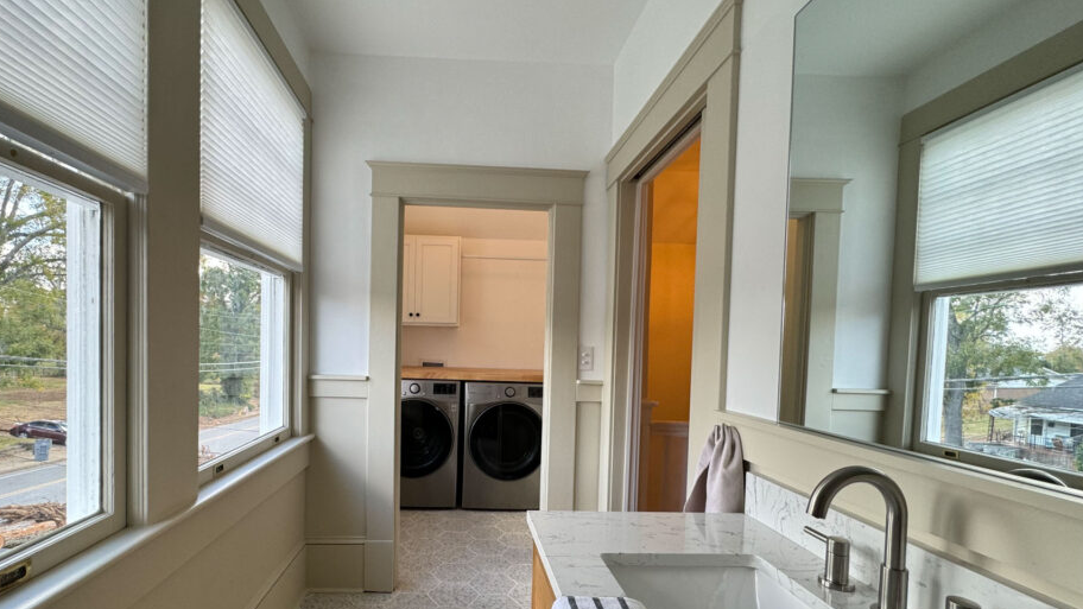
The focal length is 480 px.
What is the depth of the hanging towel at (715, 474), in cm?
127.2
